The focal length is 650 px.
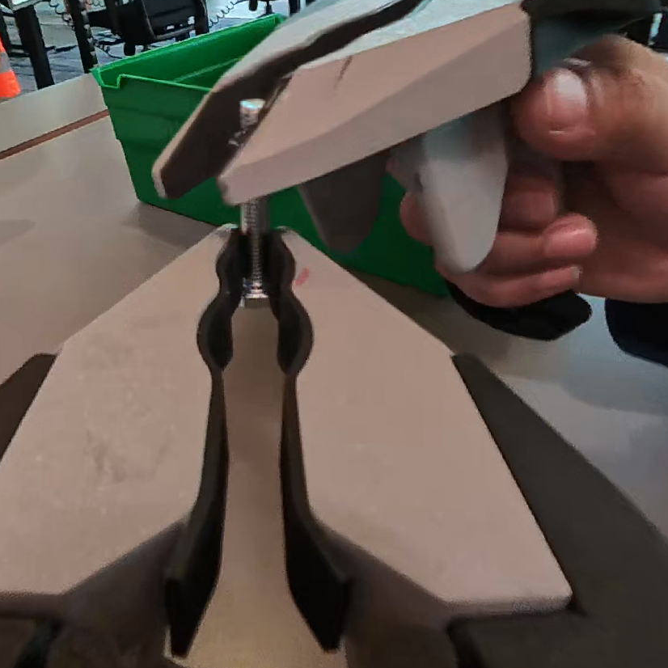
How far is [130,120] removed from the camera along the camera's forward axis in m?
0.43

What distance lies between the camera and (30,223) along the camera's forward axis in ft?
1.52

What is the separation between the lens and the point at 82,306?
0.37 meters

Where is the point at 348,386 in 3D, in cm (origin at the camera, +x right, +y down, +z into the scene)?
(0.1, 0.7, 9.2)

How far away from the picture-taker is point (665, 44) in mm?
2748

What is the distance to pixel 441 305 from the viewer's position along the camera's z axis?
1.215 ft

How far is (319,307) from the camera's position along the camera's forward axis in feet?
0.35

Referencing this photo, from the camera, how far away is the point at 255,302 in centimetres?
14.4

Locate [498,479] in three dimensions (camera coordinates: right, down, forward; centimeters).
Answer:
(1.8, 1.6, 8.1)

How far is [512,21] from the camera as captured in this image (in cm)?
12.0

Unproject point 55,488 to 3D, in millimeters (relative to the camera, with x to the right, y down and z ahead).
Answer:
(-32, 17, 73)

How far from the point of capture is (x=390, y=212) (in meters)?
0.35
